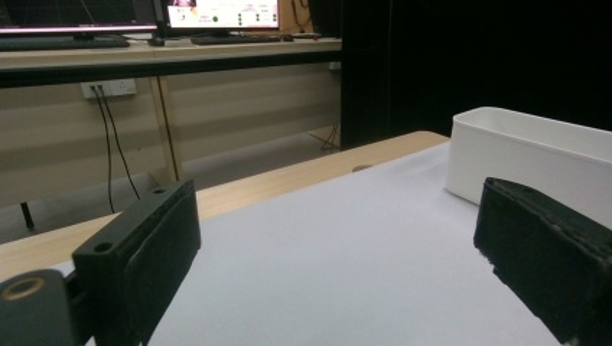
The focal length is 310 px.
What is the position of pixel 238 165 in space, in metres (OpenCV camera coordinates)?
(-0.395, -0.049, 1.840)

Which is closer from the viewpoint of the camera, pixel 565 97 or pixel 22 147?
pixel 565 97

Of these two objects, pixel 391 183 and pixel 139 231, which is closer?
pixel 139 231

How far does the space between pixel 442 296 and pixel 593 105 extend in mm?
834

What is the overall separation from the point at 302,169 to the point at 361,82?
3.184 ft

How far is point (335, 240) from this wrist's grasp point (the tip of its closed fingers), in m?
0.21

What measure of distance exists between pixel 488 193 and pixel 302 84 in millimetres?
1636

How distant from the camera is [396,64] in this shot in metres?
1.27

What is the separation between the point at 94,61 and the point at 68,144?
35.0 centimetres

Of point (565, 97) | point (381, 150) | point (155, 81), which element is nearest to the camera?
point (381, 150)

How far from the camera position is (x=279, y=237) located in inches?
12.27

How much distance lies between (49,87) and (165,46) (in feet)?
1.50

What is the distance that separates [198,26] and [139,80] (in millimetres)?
499

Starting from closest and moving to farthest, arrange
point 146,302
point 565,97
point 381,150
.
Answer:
1. point 146,302
2. point 381,150
3. point 565,97

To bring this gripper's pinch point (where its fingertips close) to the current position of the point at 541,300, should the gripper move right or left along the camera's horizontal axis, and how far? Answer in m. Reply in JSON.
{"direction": "right", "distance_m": 0.045}

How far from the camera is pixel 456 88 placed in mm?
1077

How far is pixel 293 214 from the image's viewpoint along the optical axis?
349 mm

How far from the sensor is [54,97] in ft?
3.48

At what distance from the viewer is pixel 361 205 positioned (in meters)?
0.36

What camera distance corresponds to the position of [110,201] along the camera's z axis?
1.47 metres

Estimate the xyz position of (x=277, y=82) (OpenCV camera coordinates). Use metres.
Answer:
(-0.142, -0.454, 1.570)

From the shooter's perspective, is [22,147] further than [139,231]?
Yes

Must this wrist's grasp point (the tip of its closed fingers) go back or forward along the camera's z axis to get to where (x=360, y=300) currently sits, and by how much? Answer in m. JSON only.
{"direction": "forward", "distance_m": 0.132}

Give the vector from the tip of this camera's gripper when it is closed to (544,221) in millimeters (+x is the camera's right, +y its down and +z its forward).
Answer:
(45, 4, -42)

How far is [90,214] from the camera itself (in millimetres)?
1402

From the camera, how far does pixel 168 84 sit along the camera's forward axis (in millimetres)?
1272

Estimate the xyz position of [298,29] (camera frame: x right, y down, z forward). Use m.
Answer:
(-0.057, -0.991, 2.148)
